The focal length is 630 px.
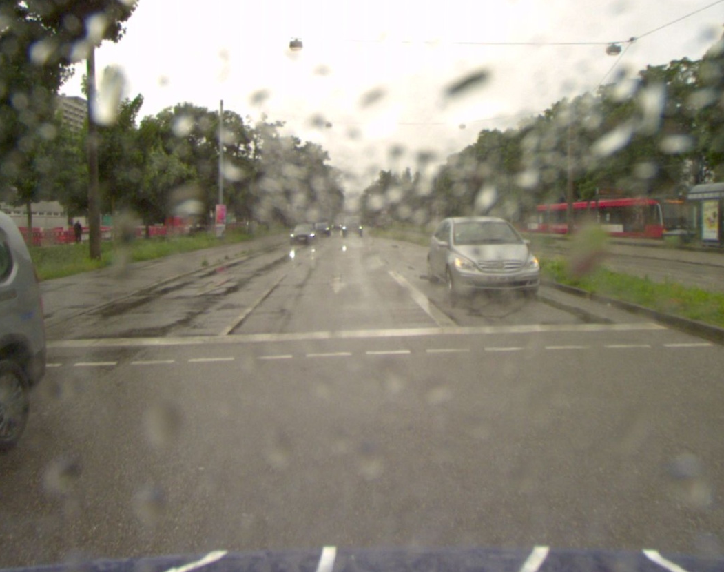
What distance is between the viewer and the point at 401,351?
8.19m

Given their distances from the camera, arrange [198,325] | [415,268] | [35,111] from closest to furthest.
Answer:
[198,325] < [35,111] < [415,268]

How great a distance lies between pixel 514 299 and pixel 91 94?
55.4 ft

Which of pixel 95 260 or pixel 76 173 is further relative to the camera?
pixel 76 173

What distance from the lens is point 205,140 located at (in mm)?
70285

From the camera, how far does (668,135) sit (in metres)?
59.5

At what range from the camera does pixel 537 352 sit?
315 inches

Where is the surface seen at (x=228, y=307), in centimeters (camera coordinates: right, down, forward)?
(-282, 41, 1300)

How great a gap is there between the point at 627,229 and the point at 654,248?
1820cm

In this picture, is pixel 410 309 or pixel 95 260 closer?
pixel 410 309

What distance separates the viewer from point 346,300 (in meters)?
13.4

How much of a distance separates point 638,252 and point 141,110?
2374cm

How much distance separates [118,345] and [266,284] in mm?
8029

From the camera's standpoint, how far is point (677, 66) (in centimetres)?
5987

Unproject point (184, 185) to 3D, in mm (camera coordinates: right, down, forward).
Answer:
(-9527, -5359, 32581)

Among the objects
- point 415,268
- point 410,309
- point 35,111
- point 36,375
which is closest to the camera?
point 36,375

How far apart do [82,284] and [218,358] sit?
35.7 ft

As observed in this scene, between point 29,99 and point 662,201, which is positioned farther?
point 662,201

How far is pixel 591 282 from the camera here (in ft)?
45.4

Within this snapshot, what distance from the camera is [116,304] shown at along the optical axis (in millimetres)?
13482

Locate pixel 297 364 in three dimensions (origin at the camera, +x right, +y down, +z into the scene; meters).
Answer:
(-0.82, 0.94, 7.69)

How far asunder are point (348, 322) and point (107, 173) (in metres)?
17.2

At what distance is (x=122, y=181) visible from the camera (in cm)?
2332
